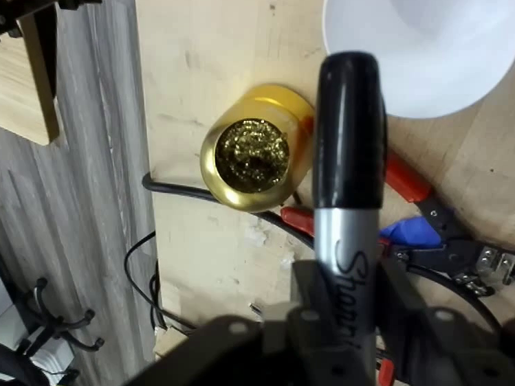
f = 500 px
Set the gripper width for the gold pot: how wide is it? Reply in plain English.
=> About 2.5 inches across.
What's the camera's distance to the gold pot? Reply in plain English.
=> 12.1 inches.
